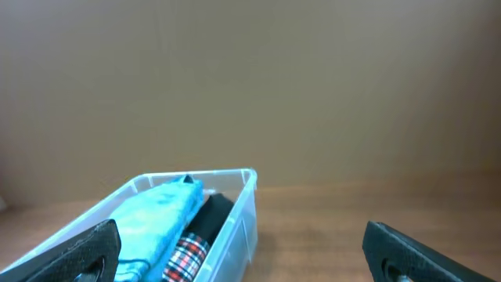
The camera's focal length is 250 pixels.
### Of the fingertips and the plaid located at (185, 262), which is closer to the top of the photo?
the fingertips

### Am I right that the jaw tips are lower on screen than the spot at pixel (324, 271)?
no

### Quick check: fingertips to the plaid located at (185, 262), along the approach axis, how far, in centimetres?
14.1

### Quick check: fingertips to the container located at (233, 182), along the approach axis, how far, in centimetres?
32.6

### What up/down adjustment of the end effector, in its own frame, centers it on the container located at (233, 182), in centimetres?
down by 19.8

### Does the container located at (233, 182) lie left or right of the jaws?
left

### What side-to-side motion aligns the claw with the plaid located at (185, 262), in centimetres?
left by 7.6

